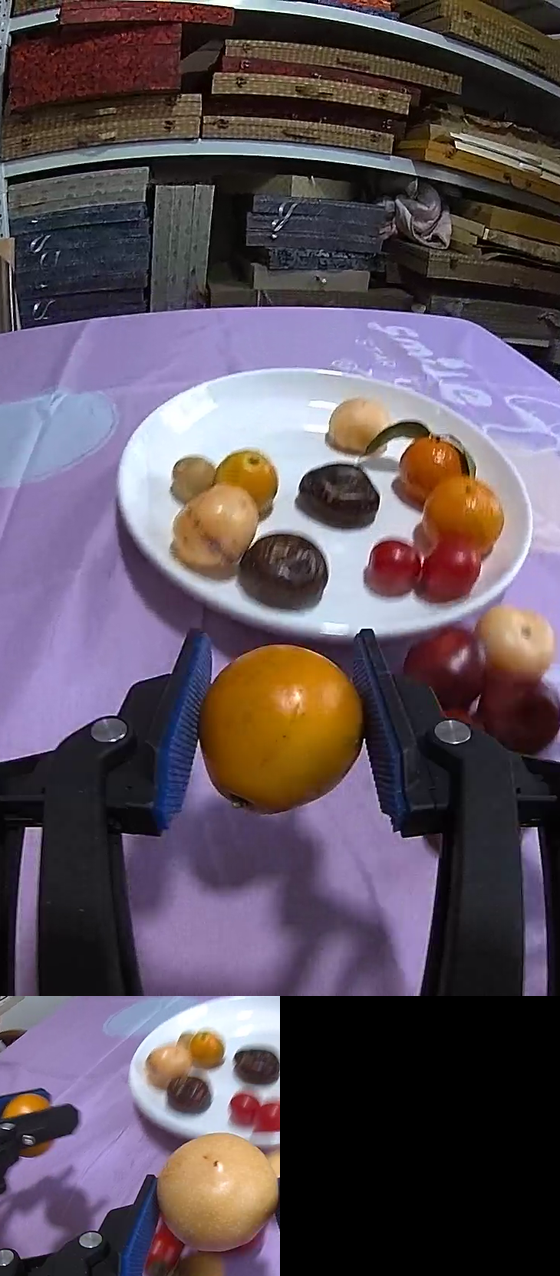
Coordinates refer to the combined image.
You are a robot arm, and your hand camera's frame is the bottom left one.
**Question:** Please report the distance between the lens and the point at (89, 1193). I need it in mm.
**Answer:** 251 millimeters from the camera.

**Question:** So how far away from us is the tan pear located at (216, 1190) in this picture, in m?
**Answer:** 0.097 meters from the camera.

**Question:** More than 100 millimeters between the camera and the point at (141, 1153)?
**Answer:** yep

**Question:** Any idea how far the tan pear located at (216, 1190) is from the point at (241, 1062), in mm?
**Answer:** About 200 millimeters.

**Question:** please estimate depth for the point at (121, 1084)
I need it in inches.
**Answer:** 13.6 inches, roughly.

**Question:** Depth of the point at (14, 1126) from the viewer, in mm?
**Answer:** The point at (14, 1126) sits about 140 millimeters away.

